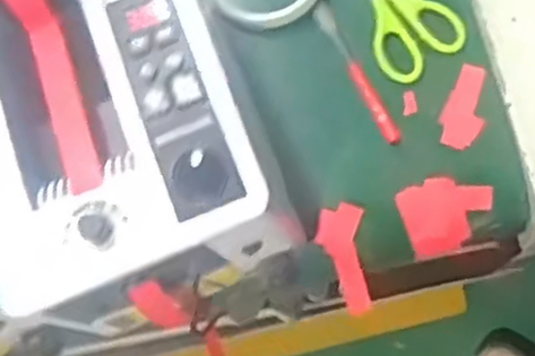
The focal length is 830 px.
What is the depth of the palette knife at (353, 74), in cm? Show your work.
Edge pixels: (319, 6), (397, 144)
Real size across the line of sight: about 10.5 cm
Size in the image = sqrt((397 - 319)^2 + (144 - 6)^2) = 159 px
Depth = focal length * real size / size in the image = 830 * 10.5 / 159 = 54.8 cm
